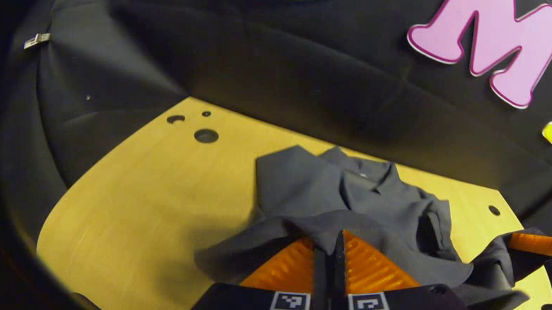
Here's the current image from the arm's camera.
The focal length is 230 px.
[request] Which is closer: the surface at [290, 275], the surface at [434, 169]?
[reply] The surface at [290, 275]
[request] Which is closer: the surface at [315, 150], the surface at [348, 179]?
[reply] The surface at [348, 179]
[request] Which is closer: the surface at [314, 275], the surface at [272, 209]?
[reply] The surface at [314, 275]
